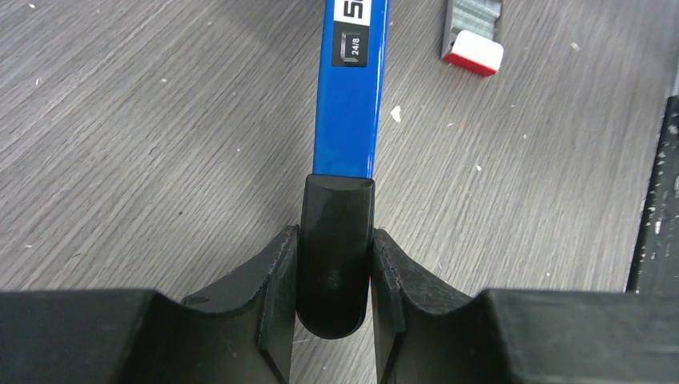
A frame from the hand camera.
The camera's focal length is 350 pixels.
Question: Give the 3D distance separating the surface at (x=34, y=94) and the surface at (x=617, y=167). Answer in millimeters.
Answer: 363 mm

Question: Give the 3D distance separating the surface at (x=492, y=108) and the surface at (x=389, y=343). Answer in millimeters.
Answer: 201 mm

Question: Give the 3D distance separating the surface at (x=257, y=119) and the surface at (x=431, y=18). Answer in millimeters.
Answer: 149 mm

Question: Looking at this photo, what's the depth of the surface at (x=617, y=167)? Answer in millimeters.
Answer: 255 mm

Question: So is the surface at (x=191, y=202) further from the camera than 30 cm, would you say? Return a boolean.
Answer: false

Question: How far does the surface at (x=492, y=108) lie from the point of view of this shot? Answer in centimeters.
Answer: 23.6 cm

